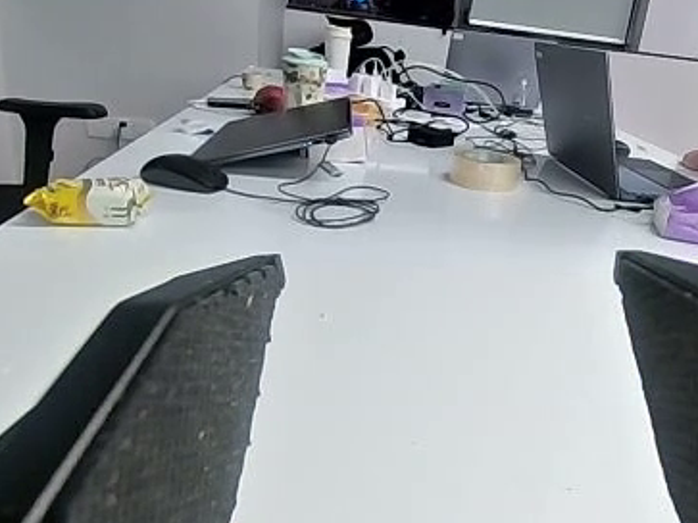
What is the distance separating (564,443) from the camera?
0.351 metres

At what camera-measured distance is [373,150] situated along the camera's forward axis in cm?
104.0

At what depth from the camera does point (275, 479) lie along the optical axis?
31.8 centimetres

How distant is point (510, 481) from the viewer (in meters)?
0.321

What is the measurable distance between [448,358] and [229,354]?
0.363 m

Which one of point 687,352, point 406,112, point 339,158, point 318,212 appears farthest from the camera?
point 406,112

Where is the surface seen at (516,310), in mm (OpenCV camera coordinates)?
(151, 45, 512)

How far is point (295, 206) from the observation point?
73.0 centimetres

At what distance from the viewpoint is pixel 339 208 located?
0.736 m

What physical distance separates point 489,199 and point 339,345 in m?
0.474

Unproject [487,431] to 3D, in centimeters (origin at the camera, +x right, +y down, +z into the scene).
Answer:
(8.6, 10.5, 35.8)

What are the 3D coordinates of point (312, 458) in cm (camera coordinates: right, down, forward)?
(-1.9, 10.8, 33.3)

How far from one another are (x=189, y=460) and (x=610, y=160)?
0.925m

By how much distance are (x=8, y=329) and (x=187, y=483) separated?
42.1cm

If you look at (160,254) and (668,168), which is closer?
(160,254)

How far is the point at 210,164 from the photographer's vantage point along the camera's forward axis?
77.5 cm

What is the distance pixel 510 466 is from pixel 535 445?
0.027 metres

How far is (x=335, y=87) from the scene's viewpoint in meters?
1.352

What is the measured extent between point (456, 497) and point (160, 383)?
10.94 inches

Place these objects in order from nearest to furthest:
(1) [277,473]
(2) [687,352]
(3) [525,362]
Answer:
(2) [687,352]
(1) [277,473]
(3) [525,362]

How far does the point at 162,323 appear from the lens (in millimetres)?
72

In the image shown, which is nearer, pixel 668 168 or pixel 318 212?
pixel 318 212

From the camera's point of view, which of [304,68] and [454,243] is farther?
[304,68]
